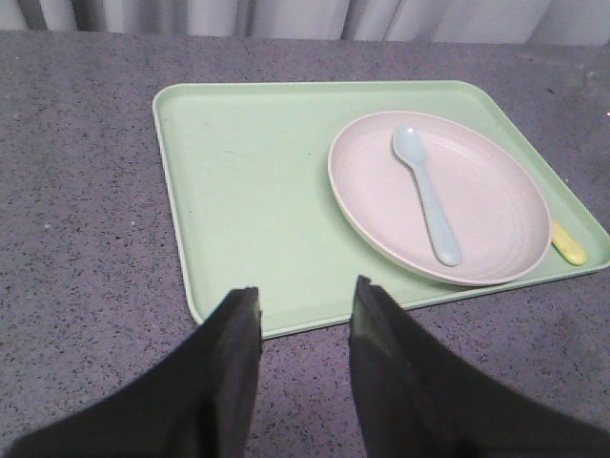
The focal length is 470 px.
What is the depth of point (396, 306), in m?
0.102
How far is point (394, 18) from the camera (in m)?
0.607
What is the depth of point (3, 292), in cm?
29.9
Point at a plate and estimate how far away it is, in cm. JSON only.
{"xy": [494, 205], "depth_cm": 44.0}
